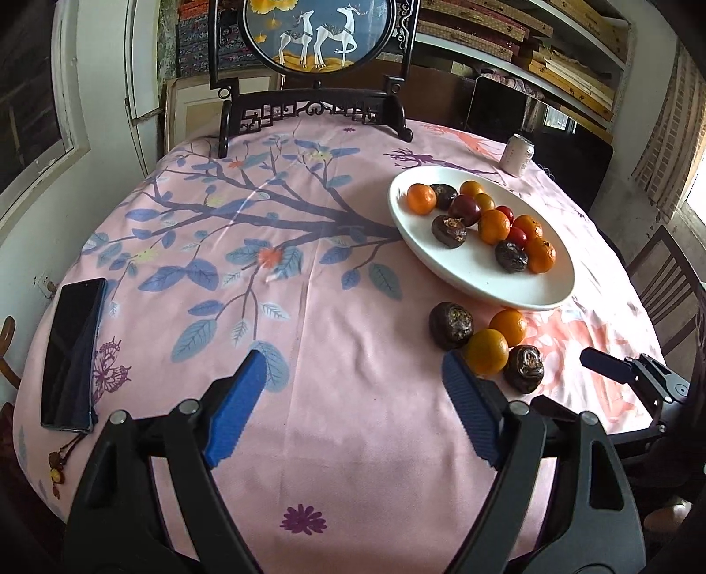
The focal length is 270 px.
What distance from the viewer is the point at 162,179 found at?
322 mm

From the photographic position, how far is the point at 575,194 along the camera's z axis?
3.613 feet

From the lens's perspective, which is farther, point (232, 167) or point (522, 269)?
point (232, 167)

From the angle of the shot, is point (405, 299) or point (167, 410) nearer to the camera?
point (167, 410)

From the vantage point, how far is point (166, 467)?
0.376ft

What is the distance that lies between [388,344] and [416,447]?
0.272 ft

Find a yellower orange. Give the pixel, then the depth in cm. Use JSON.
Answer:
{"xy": [485, 352], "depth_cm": 18.1}

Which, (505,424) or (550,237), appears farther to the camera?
(550,237)

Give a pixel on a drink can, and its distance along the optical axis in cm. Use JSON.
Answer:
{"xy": [517, 154], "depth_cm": 46.3}

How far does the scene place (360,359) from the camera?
196 millimetres

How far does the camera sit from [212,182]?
0.337m

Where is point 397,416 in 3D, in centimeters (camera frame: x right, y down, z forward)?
(3.1, 9.4, 16.9)

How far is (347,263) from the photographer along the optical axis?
25.8cm

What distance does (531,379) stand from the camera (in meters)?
0.177

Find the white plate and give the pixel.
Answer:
(467, 274)

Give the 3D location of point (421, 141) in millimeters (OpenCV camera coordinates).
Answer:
(150, -302, 526)

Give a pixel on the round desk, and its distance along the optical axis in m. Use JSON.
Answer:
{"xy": [353, 397], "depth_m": 0.176}

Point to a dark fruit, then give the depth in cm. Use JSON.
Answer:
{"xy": [450, 326], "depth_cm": 20.0}

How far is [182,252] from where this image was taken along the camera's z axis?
0.798 feet

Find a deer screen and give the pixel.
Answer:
(326, 32)

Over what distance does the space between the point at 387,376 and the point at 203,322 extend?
0.151 metres

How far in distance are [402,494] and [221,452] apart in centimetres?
13.0

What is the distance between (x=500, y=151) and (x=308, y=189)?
593 millimetres
